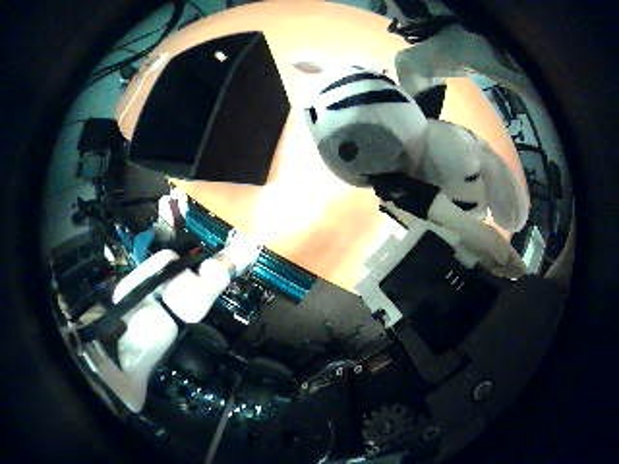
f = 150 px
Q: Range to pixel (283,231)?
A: ~46.1 centimeters
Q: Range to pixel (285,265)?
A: ~53.4 centimeters
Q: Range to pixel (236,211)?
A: ~46.0 centimeters
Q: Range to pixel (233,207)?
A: ~45.8 centimeters
